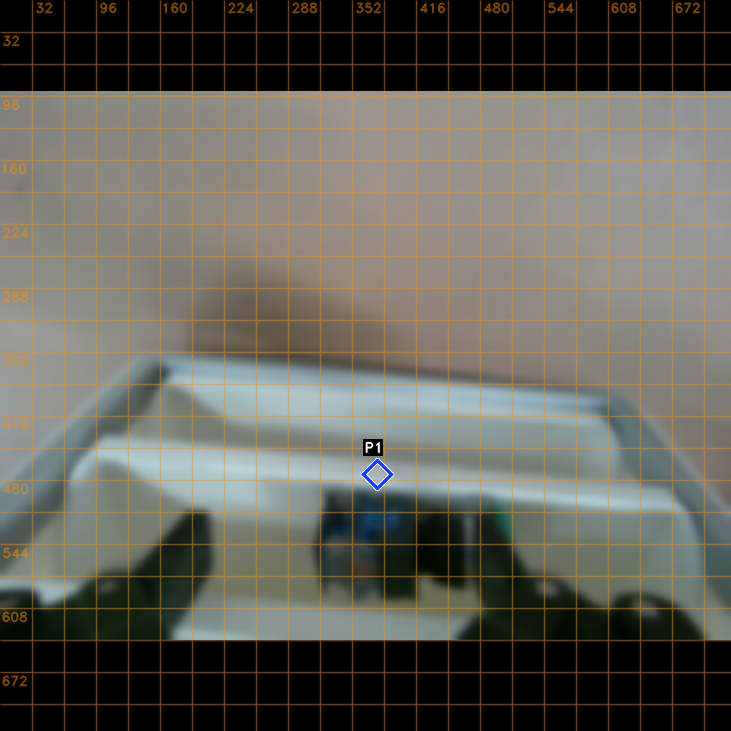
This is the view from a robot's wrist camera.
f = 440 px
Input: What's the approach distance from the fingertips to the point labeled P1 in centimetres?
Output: About 2.1 centimeters.
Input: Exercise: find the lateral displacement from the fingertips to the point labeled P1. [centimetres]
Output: 1.4 centimeters right.
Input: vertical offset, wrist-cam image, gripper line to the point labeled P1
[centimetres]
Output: 1.7 centimeters up.
